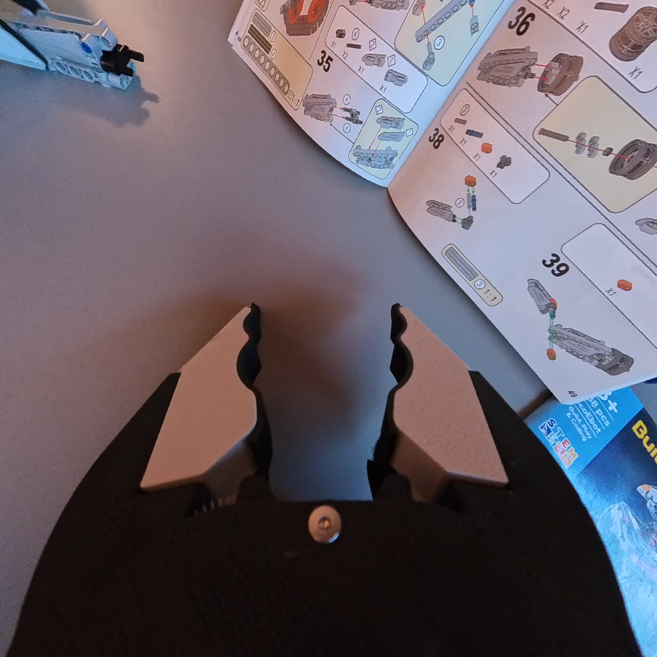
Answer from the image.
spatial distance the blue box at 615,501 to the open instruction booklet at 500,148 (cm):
20
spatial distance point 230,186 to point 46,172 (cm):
10
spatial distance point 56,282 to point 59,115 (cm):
11
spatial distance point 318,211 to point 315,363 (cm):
10
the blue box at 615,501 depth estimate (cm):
15
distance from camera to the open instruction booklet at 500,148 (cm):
14
